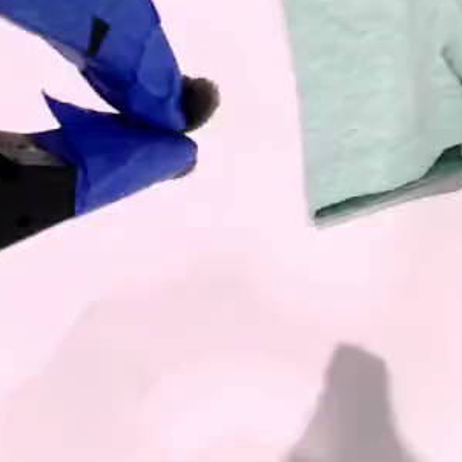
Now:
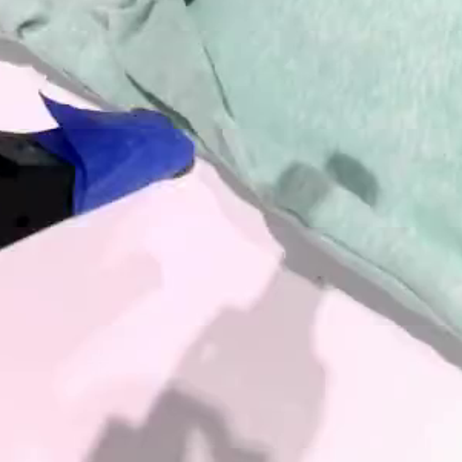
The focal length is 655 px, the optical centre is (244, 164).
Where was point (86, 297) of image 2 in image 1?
[446, 338]
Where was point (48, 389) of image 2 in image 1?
[417, 453]
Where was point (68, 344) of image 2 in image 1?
[433, 397]
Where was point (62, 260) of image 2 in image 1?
[400, 291]
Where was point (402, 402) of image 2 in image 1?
out of view
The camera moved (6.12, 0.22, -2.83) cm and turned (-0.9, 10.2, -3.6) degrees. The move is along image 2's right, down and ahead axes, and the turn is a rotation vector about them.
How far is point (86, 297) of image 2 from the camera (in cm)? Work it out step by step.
Match in image 1: (446, 338)
Lens distortion: too large to triangulate
Depth by eye ≈ 18.9 cm
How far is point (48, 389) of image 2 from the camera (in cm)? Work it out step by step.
Match in image 1: (417, 453)
Lens distortion: too large to triangulate
Depth by eye ≈ 18.5 cm
